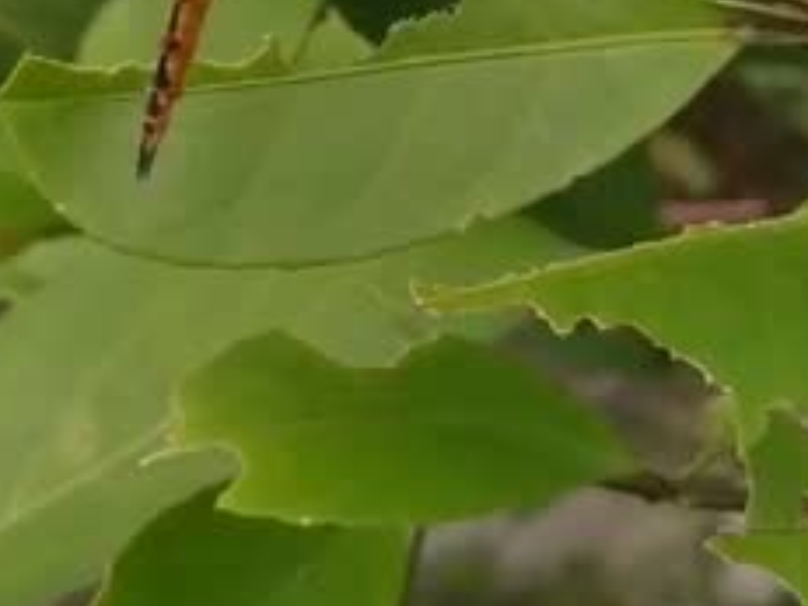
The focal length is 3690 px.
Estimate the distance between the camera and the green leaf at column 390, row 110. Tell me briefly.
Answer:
Maybe 31 cm.
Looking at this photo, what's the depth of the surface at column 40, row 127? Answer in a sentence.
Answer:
I'd say 31 cm.
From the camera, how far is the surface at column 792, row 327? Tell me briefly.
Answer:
About 28 cm.
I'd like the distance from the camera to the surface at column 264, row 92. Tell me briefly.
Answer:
About 31 cm.
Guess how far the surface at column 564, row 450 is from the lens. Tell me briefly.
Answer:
Roughly 32 cm from the viewpoint.
